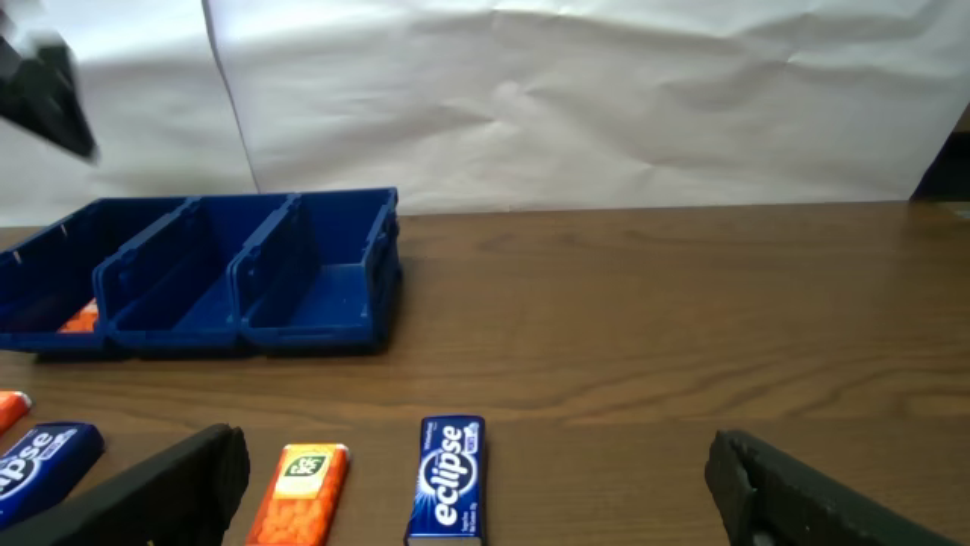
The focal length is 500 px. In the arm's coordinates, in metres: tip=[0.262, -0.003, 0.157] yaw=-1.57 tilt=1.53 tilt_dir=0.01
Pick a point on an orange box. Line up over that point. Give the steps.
Orange box: pixel (306, 489)
Where the gripper would land: below the image
Offset right in the image ≈ -0.099 m
Offset up in the image ≈ 0.090 m
Image right, in the arm's axes = (cos(yaw), sin(yaw)) = (cos(-1.57), sin(-1.57)) = (0.001, -1.000)
Image up, in the arm's axes = (-sin(yaw), cos(yaw)) = (1.000, 0.001)
Move = offset right · image right + offset up · image up = -0.099 · (0.001, -1.000) + 0.090 · (1.000, 0.001) = (0.090, 0.099) m
Goal = tip + move = (0.262, -0.003) + (0.090, 0.099) = (0.352, 0.096) m
Length of the move = √(0.090² + 0.099²) = 0.134 m
Lined up before the move (within 0.02 m)? 0.134 ≥ 0.02, so no
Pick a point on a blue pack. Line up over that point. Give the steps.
Blue pack: pixel (450, 478)
Where the gripper would land: below the image
Offset right in the image ≈ -0.024 m
Offset up in the image ≈ 0.089 m
Image right, in the arm's axes = (cos(yaw), sin(yaw)) = (cos(-1.57), sin(-1.57)) = (0.001, -1.000)
Image up, in the arm's axes = (-sin(yaw), cos(yaw)) = (1.000, 0.001)
Move = offset right · image right + offset up · image up = -0.024 · (0.001, -1.000) + 0.089 · (1.000, 0.001) = (0.089, 0.024) m
Goal = tip + move = (0.262, -0.003) + (0.089, 0.024) = (0.351, 0.021) m
Length of the move = √(0.089² + 0.024²) = 0.092 m
Lined up before the move (within 0.02 m)? 0.092 ≥ 0.02, so no
